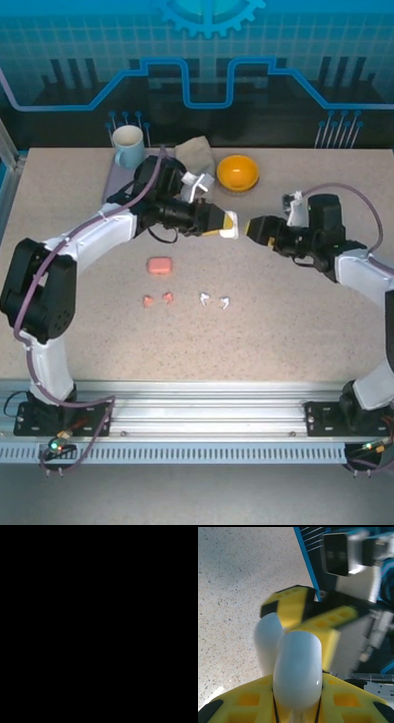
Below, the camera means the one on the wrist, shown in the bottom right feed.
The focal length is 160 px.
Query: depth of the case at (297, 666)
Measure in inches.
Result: 2.4 in
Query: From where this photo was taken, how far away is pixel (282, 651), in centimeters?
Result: 6.9 cm
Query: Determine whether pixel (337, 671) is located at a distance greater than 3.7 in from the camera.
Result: yes
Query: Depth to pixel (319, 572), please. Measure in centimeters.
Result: 63.2 cm
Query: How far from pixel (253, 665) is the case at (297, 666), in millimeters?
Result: 264 mm
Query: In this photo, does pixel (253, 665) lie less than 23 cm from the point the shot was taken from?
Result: no
